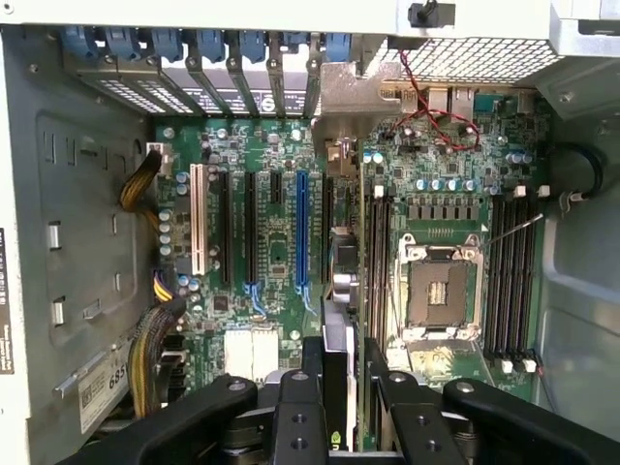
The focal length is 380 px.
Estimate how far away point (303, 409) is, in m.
0.089
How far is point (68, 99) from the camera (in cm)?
19.4
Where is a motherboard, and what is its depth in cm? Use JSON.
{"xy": [255, 213], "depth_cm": 30.2}
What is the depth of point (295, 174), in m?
0.303
